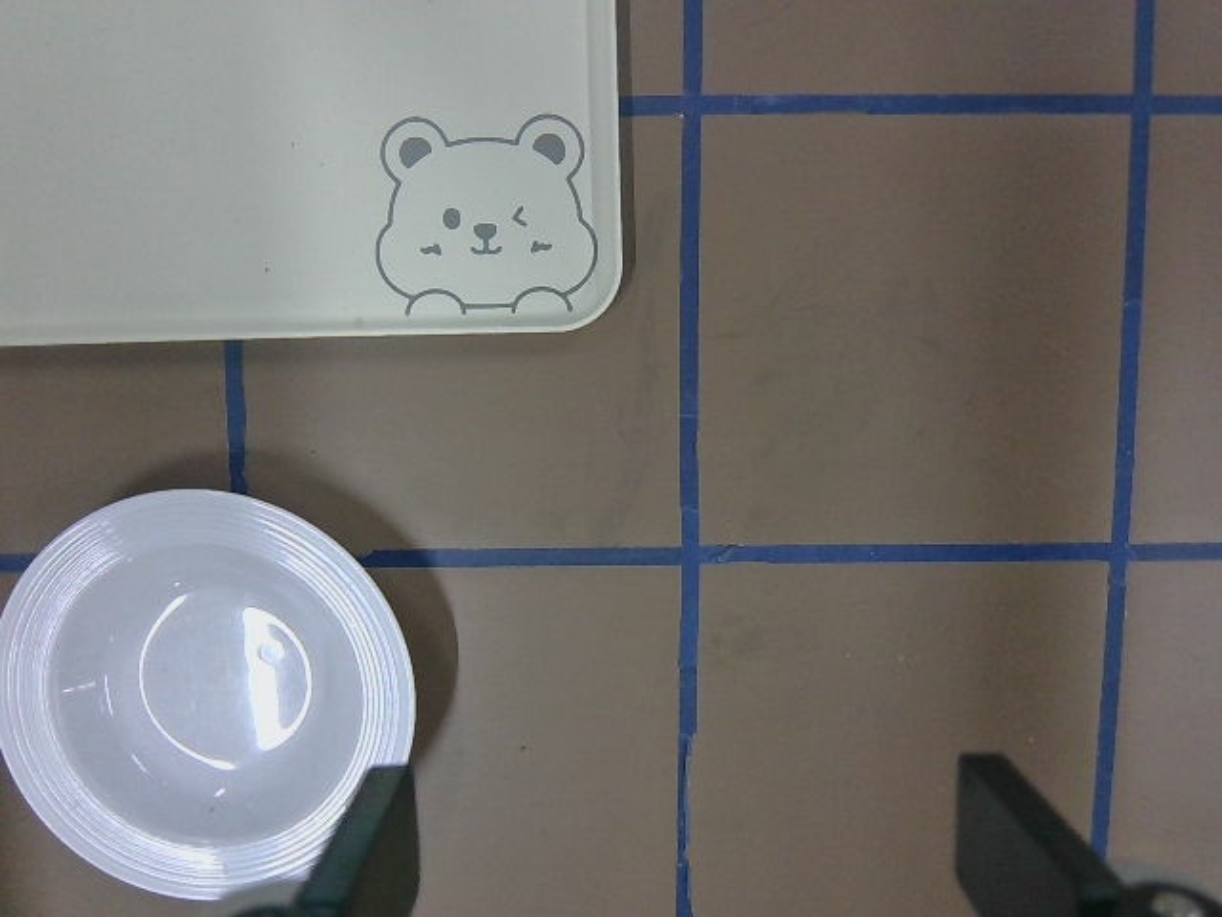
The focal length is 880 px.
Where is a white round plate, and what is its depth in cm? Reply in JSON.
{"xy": [205, 667], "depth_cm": 48.2}
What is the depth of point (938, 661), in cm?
49.4
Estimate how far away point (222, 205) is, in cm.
46.2
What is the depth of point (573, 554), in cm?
48.5
